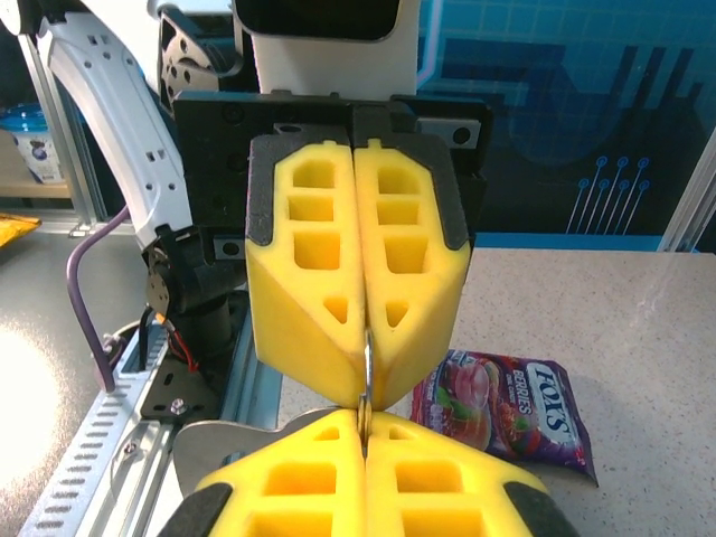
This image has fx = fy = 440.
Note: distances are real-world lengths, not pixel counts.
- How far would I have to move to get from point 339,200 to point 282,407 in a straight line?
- 353 millimeters.
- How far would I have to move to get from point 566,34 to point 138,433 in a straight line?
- 721 millimeters.
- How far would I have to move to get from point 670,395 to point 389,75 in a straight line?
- 491 millimeters.
